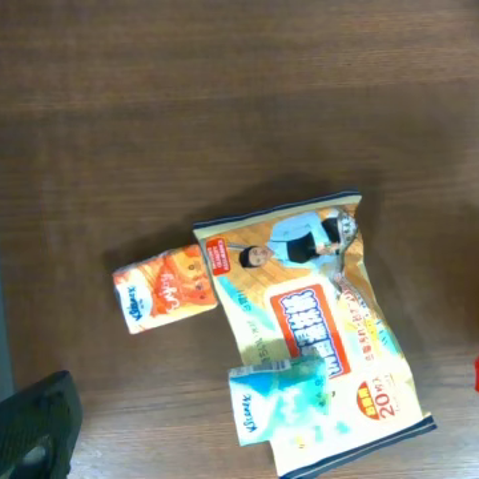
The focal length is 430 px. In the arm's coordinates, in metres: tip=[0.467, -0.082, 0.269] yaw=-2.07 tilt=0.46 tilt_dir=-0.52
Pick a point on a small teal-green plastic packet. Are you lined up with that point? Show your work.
Small teal-green plastic packet: at (281, 399)
Going straight down, the gripper lands at: (289, 287)
Gap right in the picture ≈ -0.005 m
Gap up in the picture ≈ -0.080 m
Picture right, in the arm's axes = (cos(yaw), sin(yaw)) = (cos(-2.07), sin(-2.07)) = (-0.479, -0.878)
Picture up, in the arm's axes = (-sin(yaw), cos(yaw)) = (0.878, -0.479)
Move = gap right × picture right + gap up × picture up = -0.005 × (-0.479, -0.878) + (-0.080) × (0.878, -0.479) = (-0.068, 0.043) m
New position = tip + move = (0.467, -0.082) + (-0.068, 0.043) = (0.399, -0.039) m
Length of the move = √((-0.068)² + 0.043²) = 0.080 m
Lined up (within 0.02 m)? 0.080 ≥ 0.02, so no
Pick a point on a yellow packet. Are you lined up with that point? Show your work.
Yellow packet: at (284, 252)
Going straight down, the gripper lands at: (289, 287)
Gap right in the picture ≈ -0.005 m
Gap up in the picture ≈ 0.027 m
Picture right, in the arm's axes = (cos(yaw), sin(yaw)) = (cos(-2.07), sin(-2.07)) = (-0.479, -0.878)
Picture up, in the arm's axes = (-sin(yaw), cos(yaw)) = (0.878, -0.479)
Move = gap right × picture right + gap up × picture up = -0.005 × (-0.479, -0.878) + 0.027 × (0.878, -0.479) = (0.026, -0.009) m
New position = tip + move = (0.467, -0.082) + (0.026, -0.009) = (0.493, -0.091) m
Length of the move = √(0.026² + (-0.009)²) = 0.028 m
Lined up (within 0.02 m)? 0.028 ≥ 0.02, so no
